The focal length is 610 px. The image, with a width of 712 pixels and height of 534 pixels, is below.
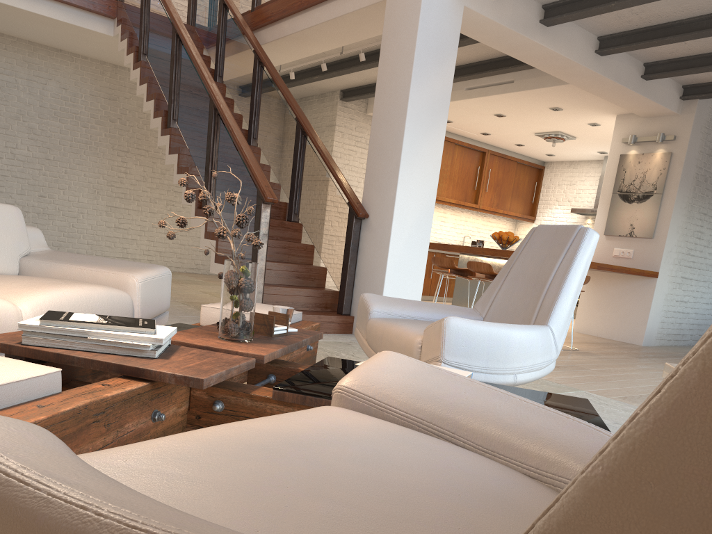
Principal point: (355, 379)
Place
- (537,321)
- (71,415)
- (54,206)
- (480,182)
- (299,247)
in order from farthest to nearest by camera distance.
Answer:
1. (480,182)
2. (54,206)
3. (299,247)
4. (537,321)
5. (71,415)

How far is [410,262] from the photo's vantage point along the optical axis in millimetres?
5172

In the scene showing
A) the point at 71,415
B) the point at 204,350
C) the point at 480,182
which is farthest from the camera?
the point at 480,182

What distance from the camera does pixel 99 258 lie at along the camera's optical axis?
3443mm

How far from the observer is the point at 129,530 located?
1.62 ft

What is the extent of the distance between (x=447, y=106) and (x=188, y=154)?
100 inches

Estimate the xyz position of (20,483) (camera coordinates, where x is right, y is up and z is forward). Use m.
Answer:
(-0.30, -0.09, 0.54)

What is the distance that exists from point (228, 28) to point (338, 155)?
278 cm

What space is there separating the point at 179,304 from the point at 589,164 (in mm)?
8469

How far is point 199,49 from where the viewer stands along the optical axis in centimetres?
762

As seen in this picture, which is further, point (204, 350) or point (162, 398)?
point (204, 350)

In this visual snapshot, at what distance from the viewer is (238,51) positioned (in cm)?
680

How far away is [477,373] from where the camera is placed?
2516 mm

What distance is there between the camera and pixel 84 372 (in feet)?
6.66

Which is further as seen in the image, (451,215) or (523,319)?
(451,215)

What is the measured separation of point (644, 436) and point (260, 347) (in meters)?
1.78

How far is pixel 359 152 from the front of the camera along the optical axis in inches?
380

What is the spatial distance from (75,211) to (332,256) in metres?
5.23

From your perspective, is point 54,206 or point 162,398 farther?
point 54,206

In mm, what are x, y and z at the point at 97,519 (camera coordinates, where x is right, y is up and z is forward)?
(-214, -116, 502)

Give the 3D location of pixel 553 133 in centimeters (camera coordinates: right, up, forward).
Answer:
(298, 372, 913)

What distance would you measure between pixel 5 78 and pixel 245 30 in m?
3.64

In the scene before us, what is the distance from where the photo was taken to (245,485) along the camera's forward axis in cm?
80
